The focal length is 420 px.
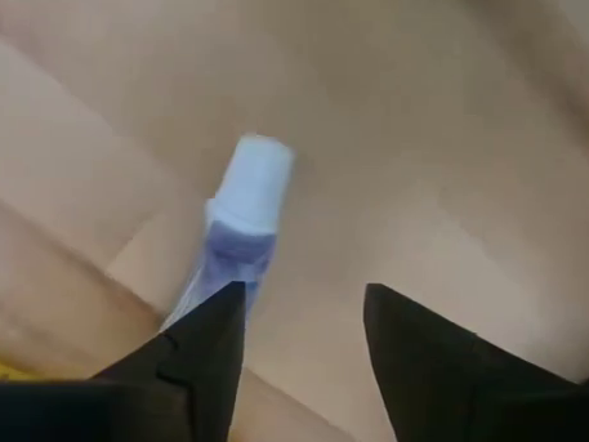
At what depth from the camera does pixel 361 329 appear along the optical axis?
149mm

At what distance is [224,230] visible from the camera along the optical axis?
11.8 cm

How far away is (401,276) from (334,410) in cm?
6.8

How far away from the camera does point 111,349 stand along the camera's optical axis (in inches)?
6.05

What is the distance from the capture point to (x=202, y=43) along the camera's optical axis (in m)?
0.106

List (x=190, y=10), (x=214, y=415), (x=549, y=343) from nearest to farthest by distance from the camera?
(x=214, y=415)
(x=190, y=10)
(x=549, y=343)

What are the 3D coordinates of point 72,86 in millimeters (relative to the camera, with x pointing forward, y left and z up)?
(111, 60, 37)

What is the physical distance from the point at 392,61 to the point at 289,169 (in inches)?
1.55

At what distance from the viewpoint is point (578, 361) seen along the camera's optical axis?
15.5 cm

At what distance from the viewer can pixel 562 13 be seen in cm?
10.4

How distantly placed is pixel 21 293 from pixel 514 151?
0.166 meters

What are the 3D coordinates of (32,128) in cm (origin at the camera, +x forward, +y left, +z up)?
(11.5, 7.5, 2.7)

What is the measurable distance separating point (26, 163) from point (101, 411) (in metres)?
0.112

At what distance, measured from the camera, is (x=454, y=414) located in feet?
0.217

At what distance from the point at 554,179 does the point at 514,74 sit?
0.113 ft

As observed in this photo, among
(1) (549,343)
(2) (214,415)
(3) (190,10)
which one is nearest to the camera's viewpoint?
(2) (214,415)

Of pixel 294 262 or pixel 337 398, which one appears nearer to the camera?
pixel 294 262

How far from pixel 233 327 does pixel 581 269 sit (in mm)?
118

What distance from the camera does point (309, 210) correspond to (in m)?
0.128

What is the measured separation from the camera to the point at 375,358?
0.098 metres

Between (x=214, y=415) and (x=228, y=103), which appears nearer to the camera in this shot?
(x=214, y=415)

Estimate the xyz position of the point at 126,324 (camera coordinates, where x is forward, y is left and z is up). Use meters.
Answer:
(0.148, 0.061, -0.037)

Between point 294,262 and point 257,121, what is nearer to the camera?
point 257,121
